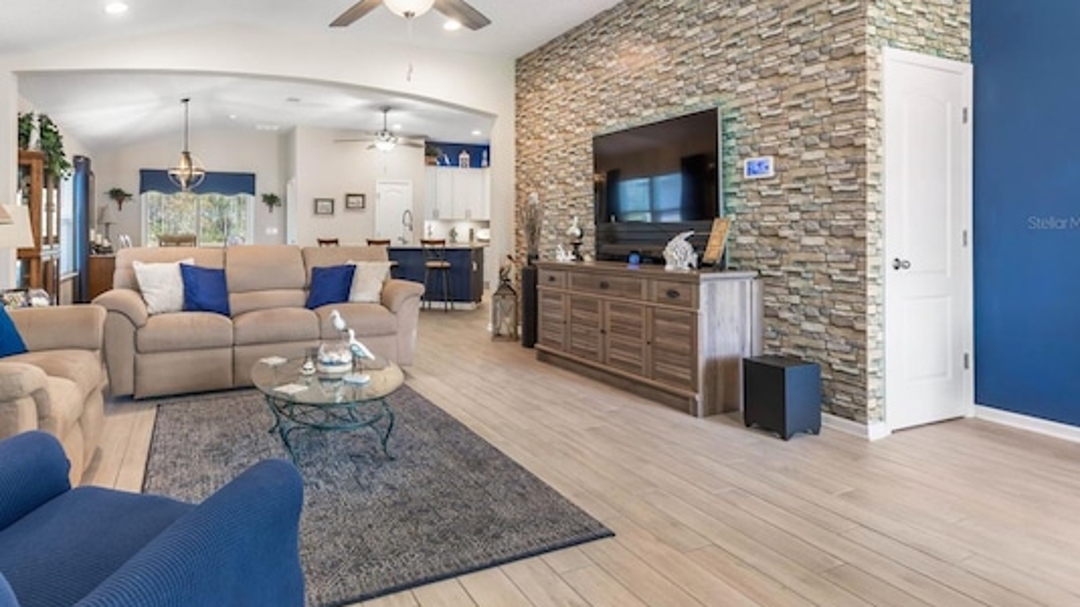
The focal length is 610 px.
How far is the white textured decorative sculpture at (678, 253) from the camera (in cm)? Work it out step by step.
Edge pixels: (683, 231), (683, 271)
Physical size ≈ 27.3 cm
Apparent size = 271 - 231 = 40 px
Depth = focal length × physical size / apparent size = 610 × 27.3 / 40 = 416.3 cm
